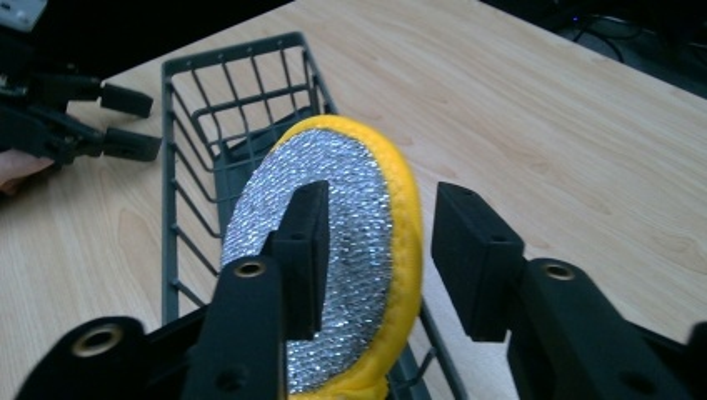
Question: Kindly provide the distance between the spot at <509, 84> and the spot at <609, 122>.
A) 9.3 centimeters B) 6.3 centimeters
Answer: A

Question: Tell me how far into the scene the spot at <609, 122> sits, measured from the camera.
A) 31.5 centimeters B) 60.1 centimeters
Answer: A

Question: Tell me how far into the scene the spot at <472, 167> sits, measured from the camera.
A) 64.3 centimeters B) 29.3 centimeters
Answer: B

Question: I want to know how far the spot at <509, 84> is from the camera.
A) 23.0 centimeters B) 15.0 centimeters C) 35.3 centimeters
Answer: C

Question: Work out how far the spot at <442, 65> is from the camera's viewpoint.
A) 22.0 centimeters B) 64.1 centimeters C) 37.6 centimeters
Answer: C

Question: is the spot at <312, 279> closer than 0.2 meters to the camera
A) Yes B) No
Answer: A

